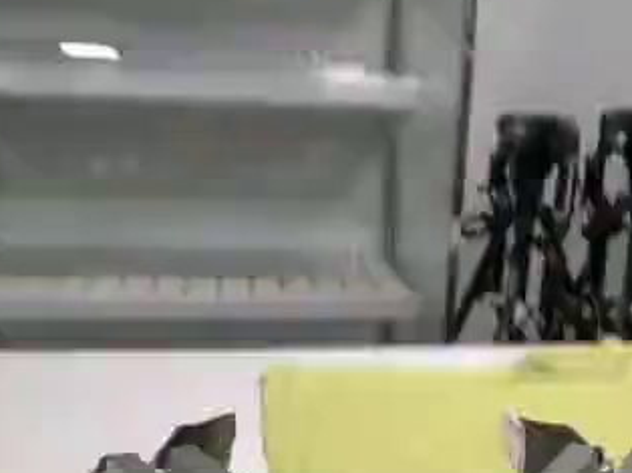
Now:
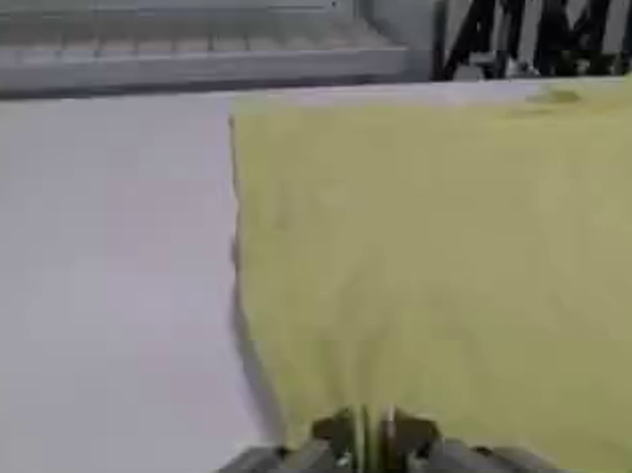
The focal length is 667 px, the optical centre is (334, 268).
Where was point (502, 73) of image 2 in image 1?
[511, 316]
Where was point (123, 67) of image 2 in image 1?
[174, 304]
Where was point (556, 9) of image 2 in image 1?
[558, 262]
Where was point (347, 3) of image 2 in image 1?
[372, 248]
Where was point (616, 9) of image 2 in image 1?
[614, 262]
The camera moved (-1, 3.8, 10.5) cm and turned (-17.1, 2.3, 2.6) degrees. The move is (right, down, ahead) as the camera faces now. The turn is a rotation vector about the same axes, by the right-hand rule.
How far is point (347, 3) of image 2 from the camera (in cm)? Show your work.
Same point in image 1: (372, 248)
Lens distortion: small
With the camera's turn undone = (372, 248) rotated by (17.1, -2.3, -2.6) degrees = (341, 40)
Disparity in y = 40 − 3 = 37 px
Pixels from centre = 40 − 268 = -228 px
Depth = (focal length × move down − pixels from centre × move ahead) ÷ disparity = (667 × 3.8 − (-228) × 10.5) ÷ 37 = (2534.6 − (-2394)) ÷ 37 = 4928.6 ÷ 37 = 133.2 cm
